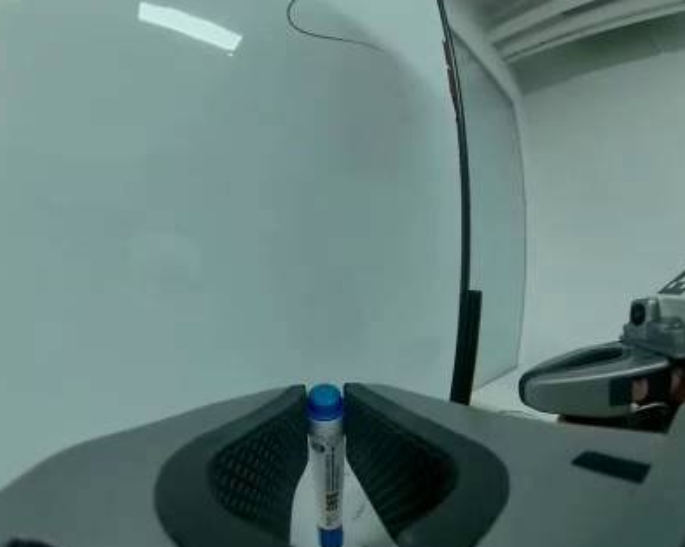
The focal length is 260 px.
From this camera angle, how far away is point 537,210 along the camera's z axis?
1.526 meters

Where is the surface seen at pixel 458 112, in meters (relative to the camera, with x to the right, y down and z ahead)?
(0.180, -0.241, 0.348)

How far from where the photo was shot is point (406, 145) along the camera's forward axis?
0.865 ft

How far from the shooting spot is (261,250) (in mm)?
166

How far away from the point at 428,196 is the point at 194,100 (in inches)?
9.73

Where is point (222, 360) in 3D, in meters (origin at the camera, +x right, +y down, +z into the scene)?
(-0.074, 0.055, 0.150)

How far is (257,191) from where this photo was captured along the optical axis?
0.163 meters

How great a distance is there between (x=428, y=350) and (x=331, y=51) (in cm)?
32.4

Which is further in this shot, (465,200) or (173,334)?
(465,200)

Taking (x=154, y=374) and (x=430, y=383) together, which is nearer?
(x=154, y=374)

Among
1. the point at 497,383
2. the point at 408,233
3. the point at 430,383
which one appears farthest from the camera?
the point at 497,383

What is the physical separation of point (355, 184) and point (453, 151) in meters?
0.202

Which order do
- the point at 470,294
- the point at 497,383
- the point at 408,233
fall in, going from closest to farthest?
1. the point at 408,233
2. the point at 470,294
3. the point at 497,383

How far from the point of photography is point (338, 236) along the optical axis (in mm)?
207

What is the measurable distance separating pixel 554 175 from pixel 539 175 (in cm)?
10.7

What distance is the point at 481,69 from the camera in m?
1.211

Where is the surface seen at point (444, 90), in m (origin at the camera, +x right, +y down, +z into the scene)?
(0.154, -0.266, 0.328)

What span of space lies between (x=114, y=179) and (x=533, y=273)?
1.927 metres

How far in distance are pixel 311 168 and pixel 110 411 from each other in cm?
20.8

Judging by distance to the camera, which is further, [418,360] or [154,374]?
[418,360]

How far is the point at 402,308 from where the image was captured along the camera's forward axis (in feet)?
0.847

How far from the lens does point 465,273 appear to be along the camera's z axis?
0.337 m

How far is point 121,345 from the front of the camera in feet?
0.372
